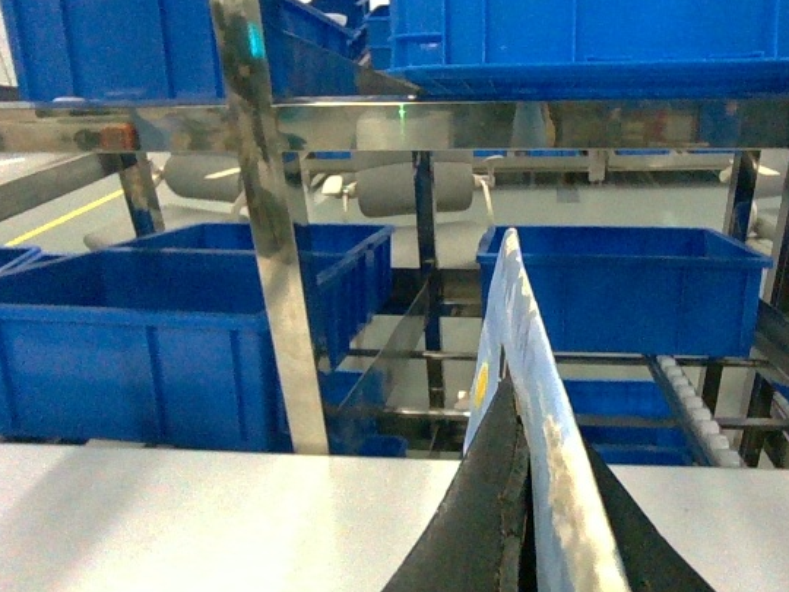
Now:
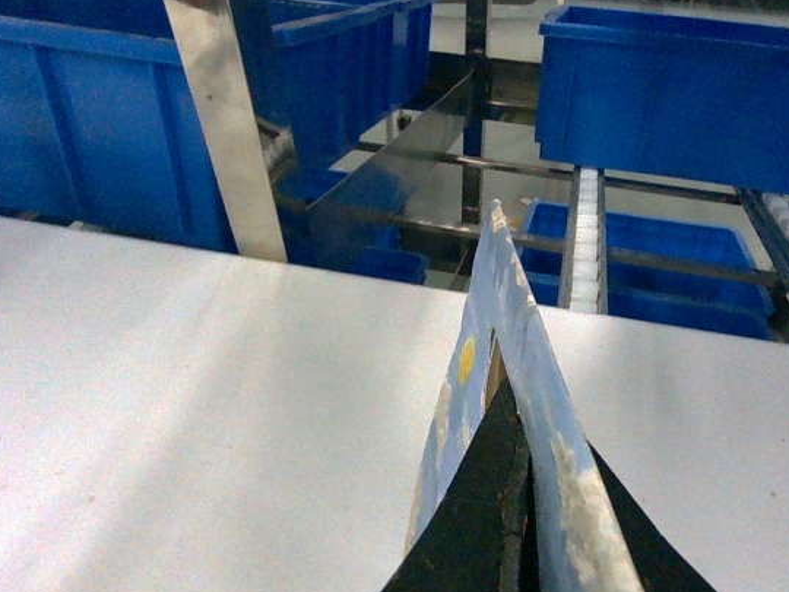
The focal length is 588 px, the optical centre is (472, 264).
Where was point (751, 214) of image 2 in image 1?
[652, 372]
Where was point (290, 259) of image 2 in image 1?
[330, 452]
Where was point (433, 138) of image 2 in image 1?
[403, 339]
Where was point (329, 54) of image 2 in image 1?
[328, 295]
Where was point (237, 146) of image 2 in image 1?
[300, 383]
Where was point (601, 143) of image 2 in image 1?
hidden
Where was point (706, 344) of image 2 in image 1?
hidden
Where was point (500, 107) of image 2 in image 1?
[451, 305]
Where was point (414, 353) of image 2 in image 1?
[423, 504]
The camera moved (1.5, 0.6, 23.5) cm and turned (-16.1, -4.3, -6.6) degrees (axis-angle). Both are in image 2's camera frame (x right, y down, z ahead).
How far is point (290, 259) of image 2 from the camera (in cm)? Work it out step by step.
Same point in image 1: (330, 452)
Lens distortion: small
Corrected for the turn = (330, 452) rotated by (16.1, 4.3, 6.6) degrees = (371, 266)
Shift in x = 371 − 290 = 81 px
Pixels from centre = 371 − 472 = -101 px
Depth = (focal length × move right − pixels from centre × move ahead) ÷ shift = (588 × 1.5 − (-101) × 23.5) ÷ 81 = (882 − (-2373.5)) ÷ 81 = 3255.5 ÷ 81 = 40.2 cm
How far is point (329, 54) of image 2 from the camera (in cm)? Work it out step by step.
Same point in image 1: (328, 295)
Lens distortion: small
Corrected for the turn = (328, 295) rotated by (16.1, 4.3, 6.6) degrees = (378, 114)
Shift in y = 114 − 54 = 60 px
Pixels from centre = 114 − 264 = -150 px
Depth = (focal length × move down − pixels from centre × move ahead) ÷ shift = (588 × 0.6 − (-150) × 23.5) ÷ 60 = (352.8 − (-3525)) ÷ 60 = 3877.8 ÷ 60 = 64.6 cm
